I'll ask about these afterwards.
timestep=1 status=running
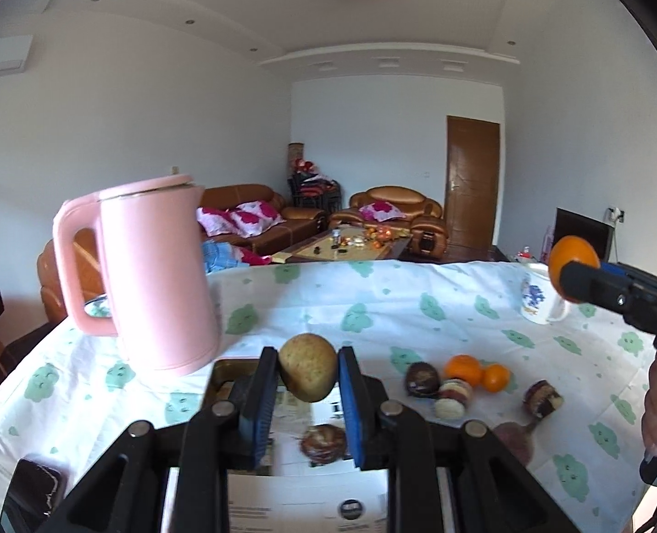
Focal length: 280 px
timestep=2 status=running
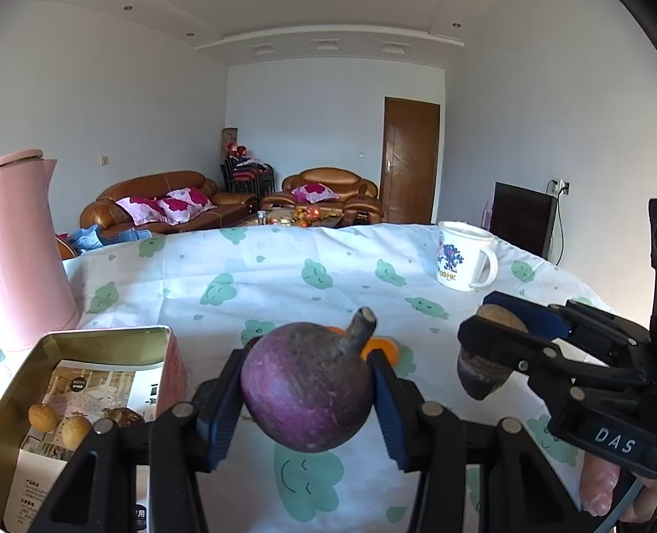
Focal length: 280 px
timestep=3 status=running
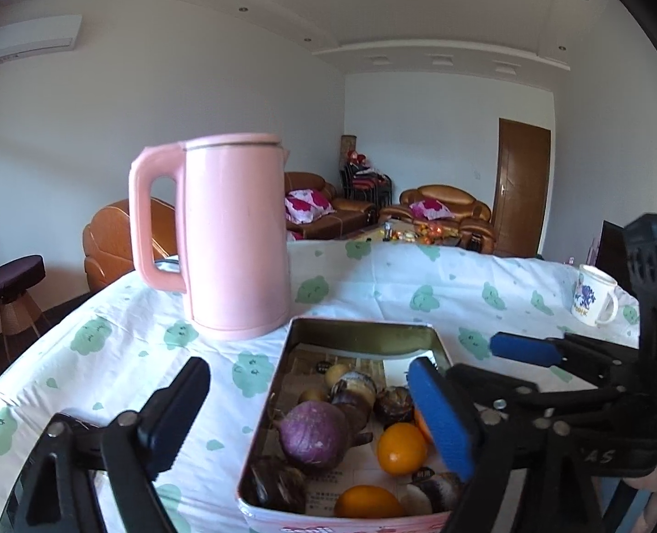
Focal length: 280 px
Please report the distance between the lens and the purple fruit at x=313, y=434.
Somewhere near 14.7 cm.
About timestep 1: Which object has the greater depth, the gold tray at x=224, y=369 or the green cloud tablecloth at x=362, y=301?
The green cloud tablecloth lies farther out.
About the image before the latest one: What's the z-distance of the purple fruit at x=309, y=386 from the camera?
I'd say 8.1 cm.
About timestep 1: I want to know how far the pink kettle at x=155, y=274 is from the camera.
Looks like 25.4 cm.
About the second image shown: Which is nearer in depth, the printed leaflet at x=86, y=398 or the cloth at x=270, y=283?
The printed leaflet is nearer.
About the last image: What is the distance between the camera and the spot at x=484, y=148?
Looks like 352.0 cm.
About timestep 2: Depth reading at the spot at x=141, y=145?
About 244.8 cm from the camera.
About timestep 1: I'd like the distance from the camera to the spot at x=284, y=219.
Approximately 352.9 cm.
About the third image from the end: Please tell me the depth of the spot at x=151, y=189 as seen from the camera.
22.8 cm, roughly.
